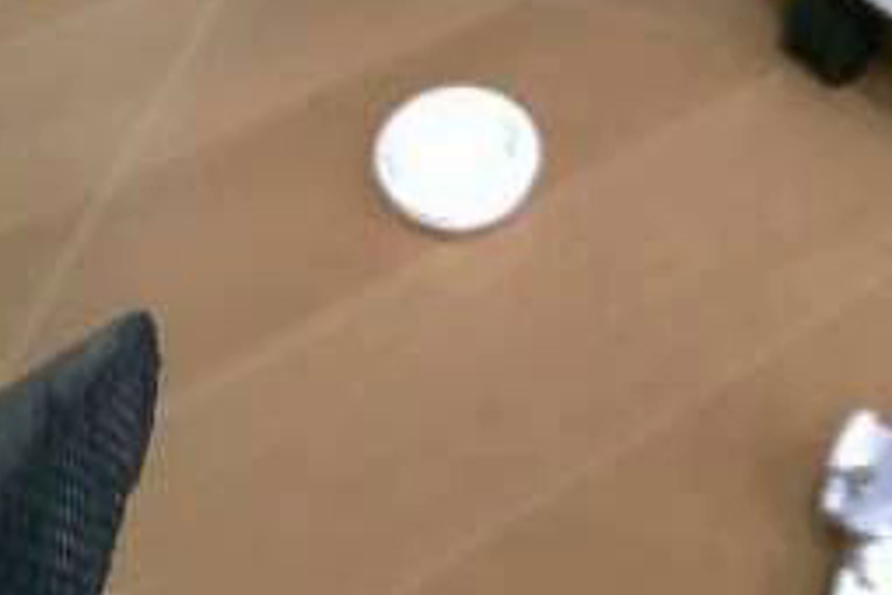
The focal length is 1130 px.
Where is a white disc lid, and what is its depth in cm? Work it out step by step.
Position in the image: (459, 152)
Opposite edges: (387, 194), (534, 121)
Size in pixels = √((534 - 387)² + (194 - 121)²) = 164 px
Actual size ≈ 9.5 cm
Distance from the camera = focal length × actual size / size in pixels = 1130 × 9.5 / 164 = 65.5 cm
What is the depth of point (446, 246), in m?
0.643
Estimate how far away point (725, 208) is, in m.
0.661
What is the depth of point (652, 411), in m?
0.579
